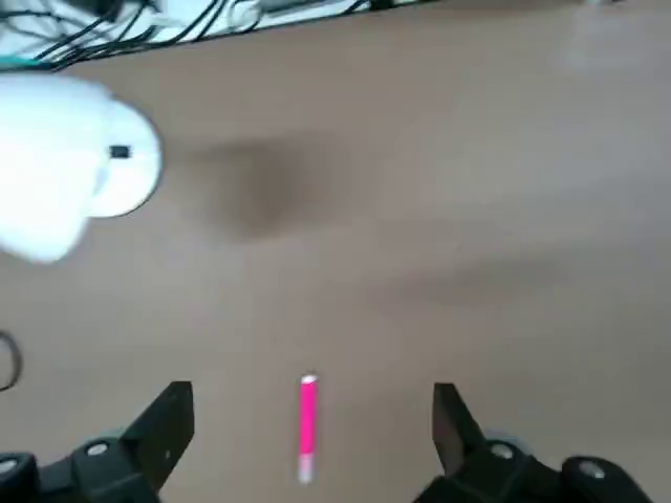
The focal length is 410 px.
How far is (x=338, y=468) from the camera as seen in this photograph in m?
0.510

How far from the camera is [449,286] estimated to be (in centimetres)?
49.9

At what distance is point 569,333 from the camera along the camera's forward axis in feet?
1.651

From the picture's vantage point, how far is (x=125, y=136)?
0.462m

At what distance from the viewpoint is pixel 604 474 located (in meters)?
0.086

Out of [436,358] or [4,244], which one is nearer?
[4,244]

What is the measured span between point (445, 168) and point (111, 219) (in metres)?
0.410

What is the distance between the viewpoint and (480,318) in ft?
1.645

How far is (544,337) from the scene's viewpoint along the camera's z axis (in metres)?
0.503

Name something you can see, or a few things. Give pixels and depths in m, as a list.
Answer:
- pink pen (307,424): 0.499 m

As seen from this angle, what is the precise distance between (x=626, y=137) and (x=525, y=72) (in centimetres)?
14.7

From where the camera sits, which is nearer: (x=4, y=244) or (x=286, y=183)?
(x=4, y=244)

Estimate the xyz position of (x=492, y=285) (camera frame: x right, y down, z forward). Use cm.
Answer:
(19.0, 3.5, 49.9)

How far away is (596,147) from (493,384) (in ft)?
1.039

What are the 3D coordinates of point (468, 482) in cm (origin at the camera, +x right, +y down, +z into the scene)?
(2.6, 4.5, 8.1)

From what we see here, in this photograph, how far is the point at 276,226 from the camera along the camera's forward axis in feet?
1.622

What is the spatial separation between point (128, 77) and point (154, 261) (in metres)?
0.224
